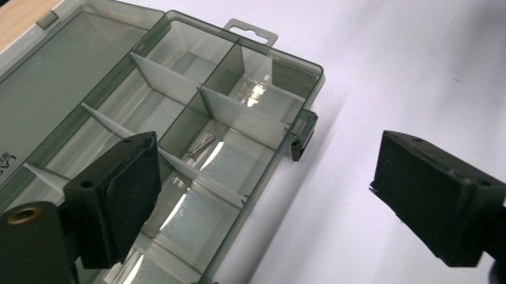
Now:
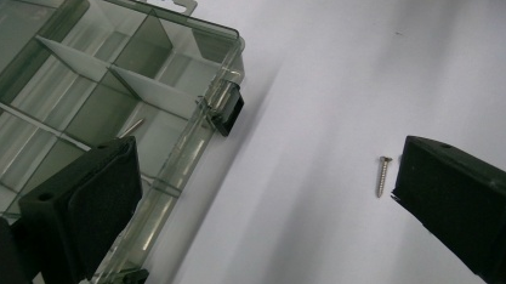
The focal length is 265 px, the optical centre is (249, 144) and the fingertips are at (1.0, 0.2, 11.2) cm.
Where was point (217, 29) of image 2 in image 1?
[301, 63]
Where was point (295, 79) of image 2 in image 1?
[359, 113]
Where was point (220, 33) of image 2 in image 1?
[303, 67]
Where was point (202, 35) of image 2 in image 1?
[281, 66]
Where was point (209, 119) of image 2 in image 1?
[289, 144]
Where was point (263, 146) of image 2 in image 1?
[330, 173]
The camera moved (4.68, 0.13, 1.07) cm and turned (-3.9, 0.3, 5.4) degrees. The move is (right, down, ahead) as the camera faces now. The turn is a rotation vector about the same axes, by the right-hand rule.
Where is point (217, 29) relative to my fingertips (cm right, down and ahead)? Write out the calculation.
In image 1: (301, 63)
Lens distortion: small
With the camera's turn undone = (301, 63) rotated by (3.9, -0.3, -5.4) degrees = (292, 38)
Parallax in x = 292 - 217 = 75 px
Pixels from centre = 292 - 249 = 43 px
Depth = (focal length * move right - pixels from centre * move ahead) / parallax = (265 * 4.68 - 43 * 1.07) / 75 = (1240.2 - 46.01) / 75 = 1194.19 / 75 = 15.9 cm
Right of the camera = (x - centre x) * depth / focal length = (217 - 249) * 15.9 / 265 = -1.9 cm
Down from the camera = (y - centre y) * depth / focal length = (29 - 144) * 15.9 / 265 = -6.9 cm
From the fingertips = (right, down, depth) - fingertips = (-1.9, -6.9, 15.9) - (1.0, 0.2, 11.2) = (-2.9, -7.1, 4.7) cm
Between the fingers? no
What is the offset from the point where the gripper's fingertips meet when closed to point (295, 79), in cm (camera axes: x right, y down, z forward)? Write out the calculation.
In image 1: (359, 113)
Lens distortion: small
With the camera's turn undone = (359, 113) rotated by (3.9, -0.3, -5.4) degrees = (354, 84)
Parallax in x = 354 - 295 = 59 px
Pixels from centre = 354 - 249 = 105 px
Depth = (focal length * move right - pixels from centre * move ahead) / parallax = (265 * 4.68 - 105 * 1.07) / 59 = (1240.2 - 112.35) / 59 = 1127.85 / 59 = 19.1 cm
Right of the camera = (x - centre x) * depth / focal length = (295 - 249) * 19.1 / 265 = 3.3 cm
Down from the camera = (y - centre y) * depth / focal length = (79 - 144) * 19.1 / 265 = -4.7 cm
From the fingertips = (right, down, depth) - fingertips = (3.3, -4.7, 19.1) - (1.0, 0.2, 11.2) = (2.3, -4.9, 7.9) cm
Between the fingers? no
